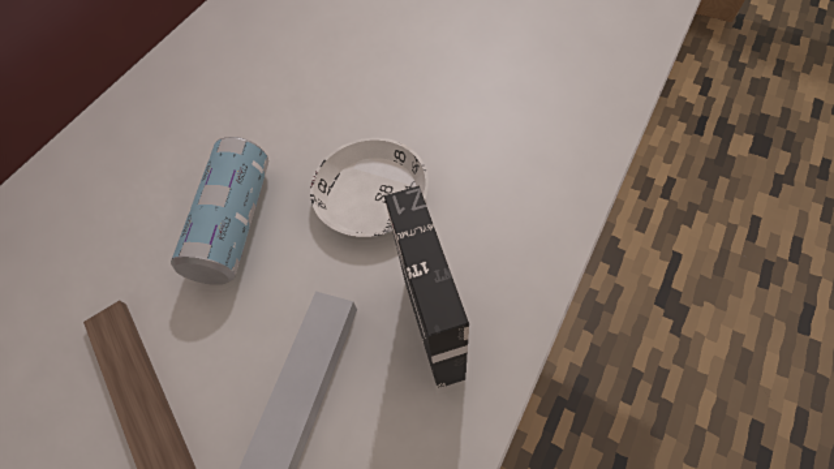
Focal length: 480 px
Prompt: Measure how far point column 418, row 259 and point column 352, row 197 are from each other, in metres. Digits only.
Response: 0.209

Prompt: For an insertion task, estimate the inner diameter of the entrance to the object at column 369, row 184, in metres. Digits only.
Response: 0.107

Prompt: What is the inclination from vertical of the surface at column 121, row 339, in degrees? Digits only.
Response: 90

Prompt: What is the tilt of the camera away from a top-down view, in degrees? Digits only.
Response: 29

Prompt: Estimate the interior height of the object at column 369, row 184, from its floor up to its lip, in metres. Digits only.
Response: 0.017

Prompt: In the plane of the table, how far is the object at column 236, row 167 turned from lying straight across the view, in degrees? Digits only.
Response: 85

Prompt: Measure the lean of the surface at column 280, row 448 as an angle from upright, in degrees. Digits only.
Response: 90

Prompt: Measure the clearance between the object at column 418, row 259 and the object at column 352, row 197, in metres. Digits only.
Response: 0.043

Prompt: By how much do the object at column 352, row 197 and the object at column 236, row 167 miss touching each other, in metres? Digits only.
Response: 0.048

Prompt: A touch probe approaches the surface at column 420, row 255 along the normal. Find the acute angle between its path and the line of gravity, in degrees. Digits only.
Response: 0

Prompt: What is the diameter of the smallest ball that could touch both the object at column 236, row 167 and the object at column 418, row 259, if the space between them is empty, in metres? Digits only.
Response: 0.146

